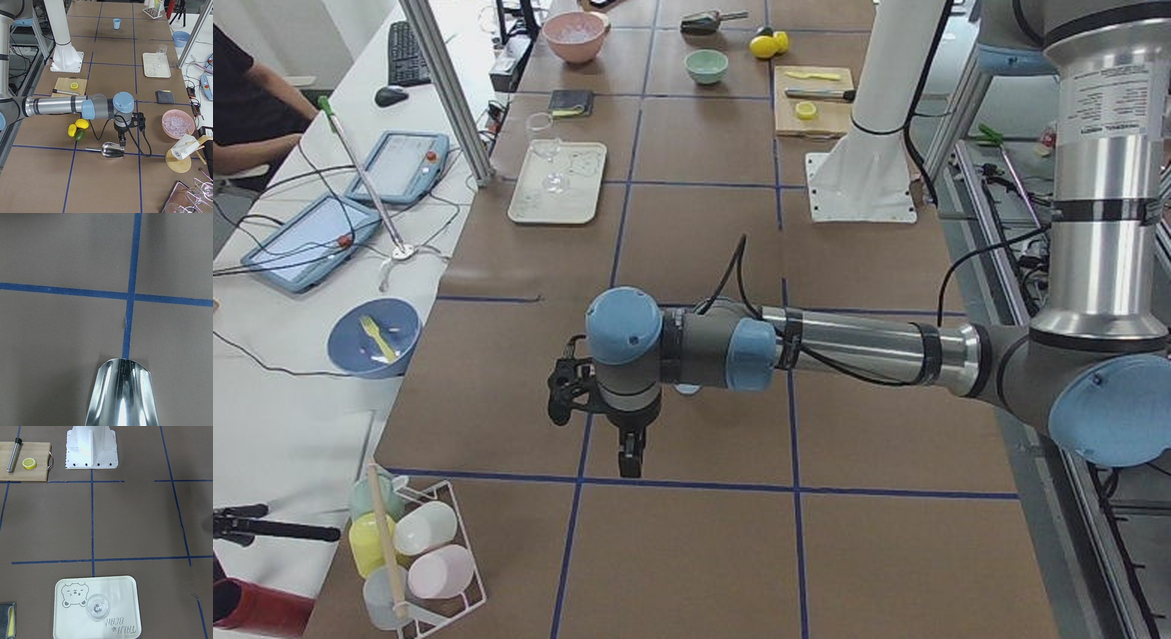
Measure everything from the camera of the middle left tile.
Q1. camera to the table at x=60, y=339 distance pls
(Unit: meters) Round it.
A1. 0.35 m

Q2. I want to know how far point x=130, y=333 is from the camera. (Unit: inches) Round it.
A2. 14 in

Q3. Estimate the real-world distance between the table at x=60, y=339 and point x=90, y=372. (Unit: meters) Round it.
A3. 0.06 m

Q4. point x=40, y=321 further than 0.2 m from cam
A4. Yes

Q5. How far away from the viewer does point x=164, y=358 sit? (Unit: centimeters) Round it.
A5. 35 cm

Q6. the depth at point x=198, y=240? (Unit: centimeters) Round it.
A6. 36 cm

